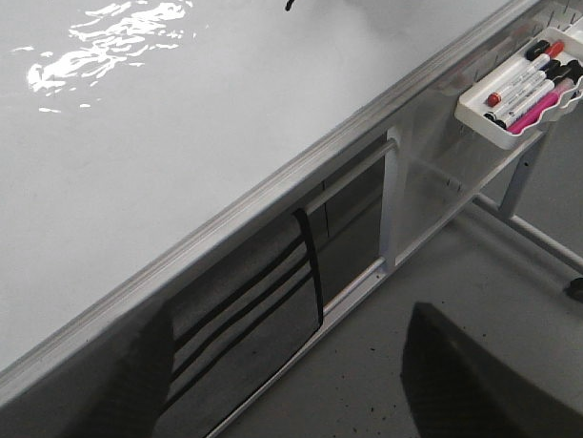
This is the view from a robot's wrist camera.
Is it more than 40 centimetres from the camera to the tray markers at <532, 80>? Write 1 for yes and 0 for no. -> 1
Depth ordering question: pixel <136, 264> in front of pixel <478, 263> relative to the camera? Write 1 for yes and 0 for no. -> 1
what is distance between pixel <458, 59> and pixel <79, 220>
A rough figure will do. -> roughly 34 centimetres
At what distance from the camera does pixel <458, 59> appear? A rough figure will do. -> roughly 41 centimetres
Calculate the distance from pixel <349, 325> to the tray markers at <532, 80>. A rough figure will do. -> roughly 74 centimetres
